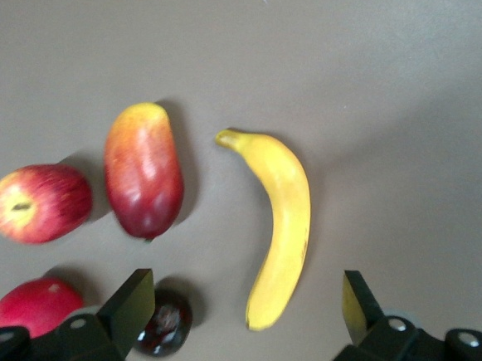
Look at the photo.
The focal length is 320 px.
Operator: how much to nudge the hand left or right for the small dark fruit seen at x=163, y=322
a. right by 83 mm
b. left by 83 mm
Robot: b.
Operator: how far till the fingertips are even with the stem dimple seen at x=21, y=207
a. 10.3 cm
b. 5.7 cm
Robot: a.
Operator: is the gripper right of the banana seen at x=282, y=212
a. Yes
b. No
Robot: b.
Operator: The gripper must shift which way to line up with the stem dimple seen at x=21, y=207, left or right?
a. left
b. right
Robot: a.
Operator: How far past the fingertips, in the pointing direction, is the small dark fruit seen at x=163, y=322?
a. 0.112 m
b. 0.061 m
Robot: a.
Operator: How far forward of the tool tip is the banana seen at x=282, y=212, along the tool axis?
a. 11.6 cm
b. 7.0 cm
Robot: a.
